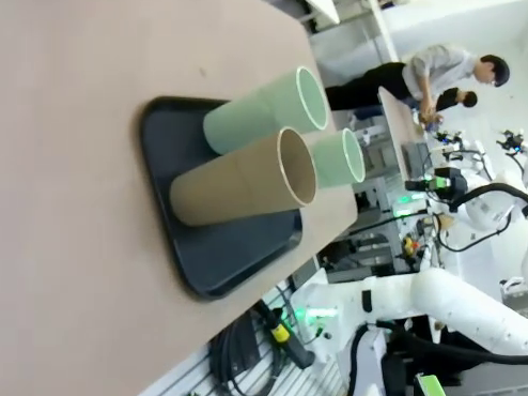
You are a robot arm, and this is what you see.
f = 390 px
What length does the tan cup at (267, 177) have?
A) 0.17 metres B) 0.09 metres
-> A
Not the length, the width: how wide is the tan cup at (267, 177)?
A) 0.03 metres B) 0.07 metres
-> B
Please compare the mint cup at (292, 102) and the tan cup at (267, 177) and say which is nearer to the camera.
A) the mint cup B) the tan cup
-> B
